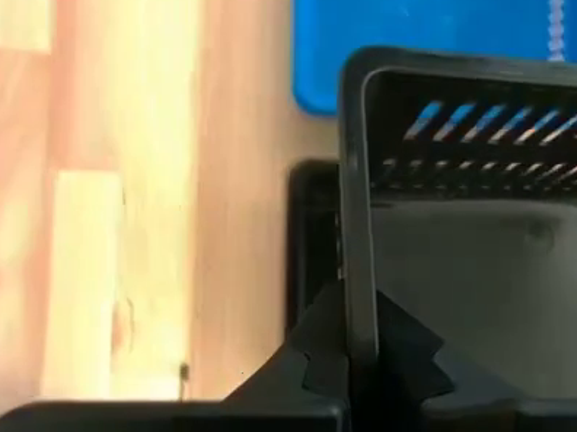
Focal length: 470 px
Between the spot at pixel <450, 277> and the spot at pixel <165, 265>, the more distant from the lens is the spot at pixel <165, 265>.
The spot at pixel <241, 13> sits 35.9 cm from the camera.
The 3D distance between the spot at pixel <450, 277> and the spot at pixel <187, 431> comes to 12.9 cm.
